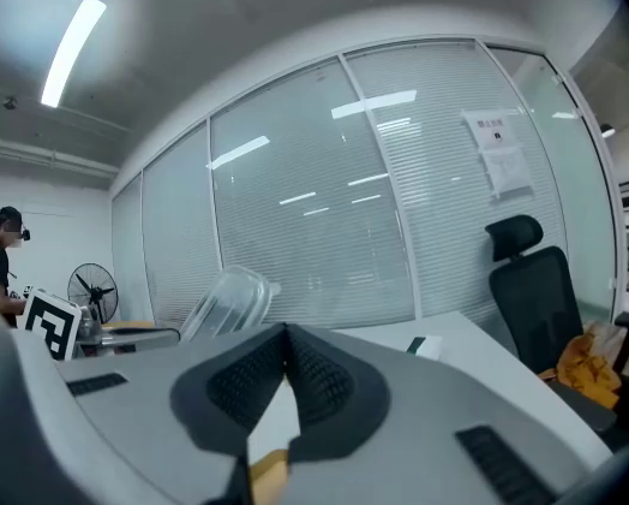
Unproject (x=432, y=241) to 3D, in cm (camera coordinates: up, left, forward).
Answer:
(4.5, -56.9, 80.7)

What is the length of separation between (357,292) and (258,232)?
0.630m

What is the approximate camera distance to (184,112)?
1148 mm

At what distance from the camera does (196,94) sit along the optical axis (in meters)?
1.114

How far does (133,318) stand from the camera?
1475 millimetres

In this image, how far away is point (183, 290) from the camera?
3.884ft

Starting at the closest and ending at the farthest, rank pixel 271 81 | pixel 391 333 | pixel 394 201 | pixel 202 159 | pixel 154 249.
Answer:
pixel 391 333 < pixel 394 201 < pixel 271 81 < pixel 202 159 < pixel 154 249

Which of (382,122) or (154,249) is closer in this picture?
(382,122)

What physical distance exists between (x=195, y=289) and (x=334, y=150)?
4.309 ft

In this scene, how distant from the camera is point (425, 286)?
0.823 meters

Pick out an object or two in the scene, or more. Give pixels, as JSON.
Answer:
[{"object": "clear container", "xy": [221, 301]}]

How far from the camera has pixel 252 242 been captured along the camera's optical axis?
101.9cm

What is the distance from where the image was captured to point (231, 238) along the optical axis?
105.4 cm

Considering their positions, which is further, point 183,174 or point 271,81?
point 183,174

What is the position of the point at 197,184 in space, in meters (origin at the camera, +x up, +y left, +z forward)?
(0.499, 0.868, 1.113)

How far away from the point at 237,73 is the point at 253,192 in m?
1.158

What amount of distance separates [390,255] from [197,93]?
2119 millimetres

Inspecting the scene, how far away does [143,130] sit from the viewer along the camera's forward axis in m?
1.346
